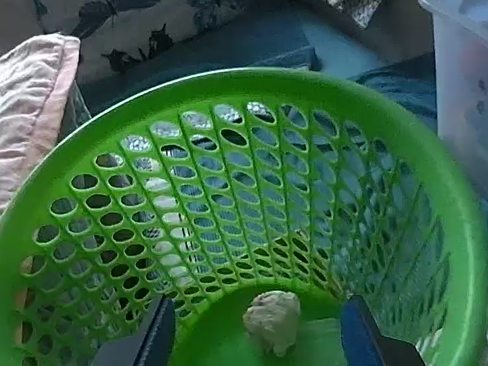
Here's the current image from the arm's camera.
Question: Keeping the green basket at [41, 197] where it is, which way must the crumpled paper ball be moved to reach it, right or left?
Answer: Left.

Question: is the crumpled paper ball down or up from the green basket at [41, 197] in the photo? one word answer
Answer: Down.

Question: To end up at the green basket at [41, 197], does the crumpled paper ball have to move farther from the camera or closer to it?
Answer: Closer.

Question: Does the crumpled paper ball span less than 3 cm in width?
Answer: No.

